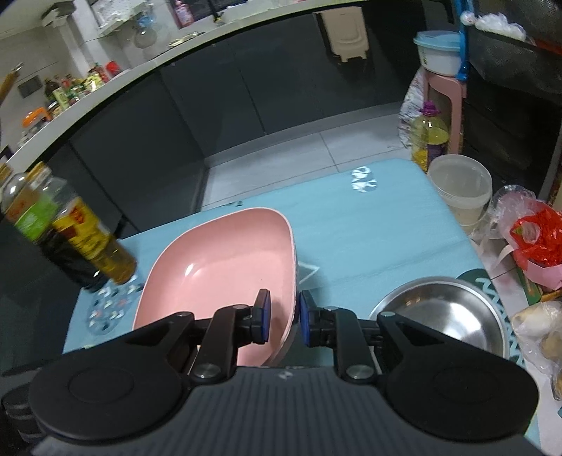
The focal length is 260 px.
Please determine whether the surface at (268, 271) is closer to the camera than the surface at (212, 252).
Yes
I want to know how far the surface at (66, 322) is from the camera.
37.8 centimeters
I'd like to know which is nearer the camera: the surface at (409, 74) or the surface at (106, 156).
The surface at (106, 156)
